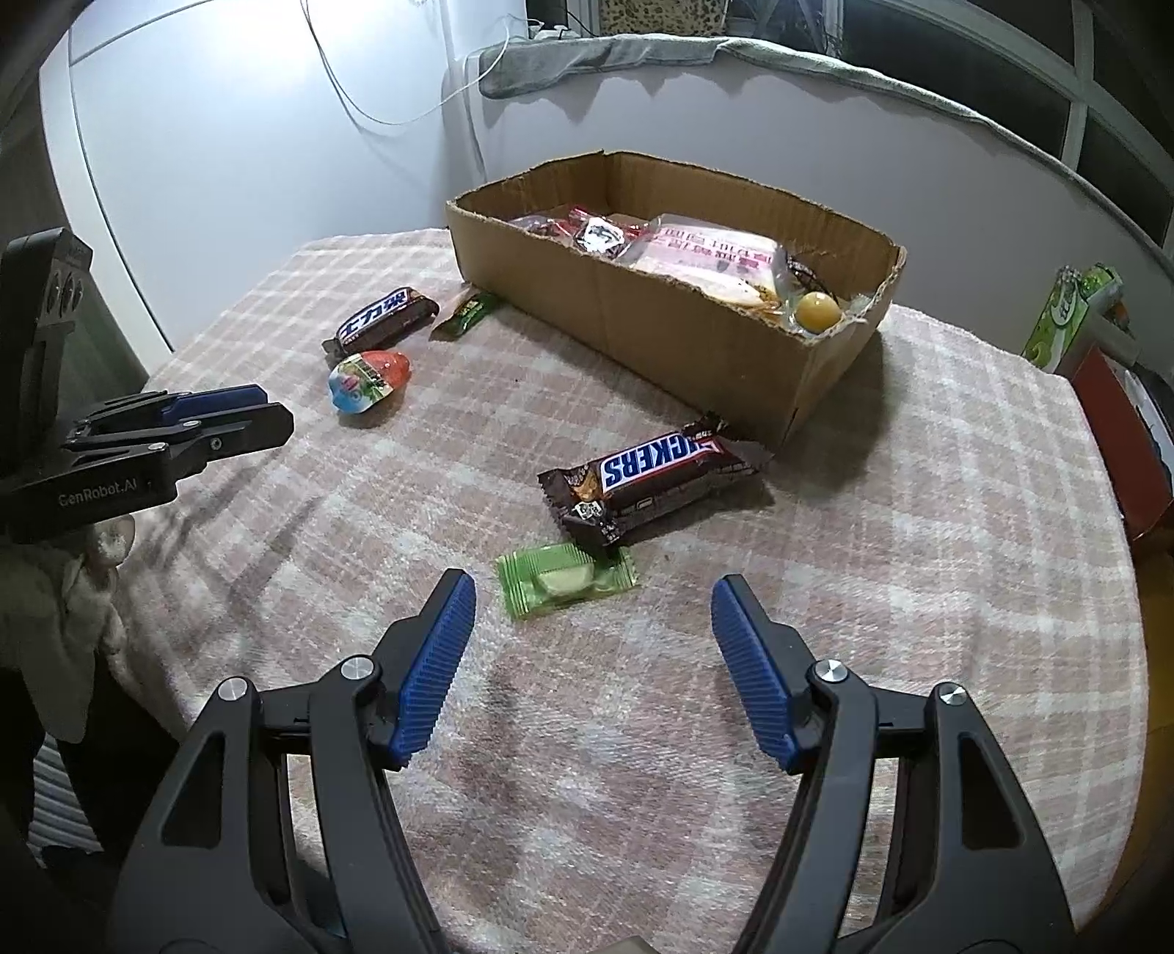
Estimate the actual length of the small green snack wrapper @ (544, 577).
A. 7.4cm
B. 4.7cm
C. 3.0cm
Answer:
B
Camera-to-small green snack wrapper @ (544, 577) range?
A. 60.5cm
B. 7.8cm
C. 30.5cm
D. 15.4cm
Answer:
D
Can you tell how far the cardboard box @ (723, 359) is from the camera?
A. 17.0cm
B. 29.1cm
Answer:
A
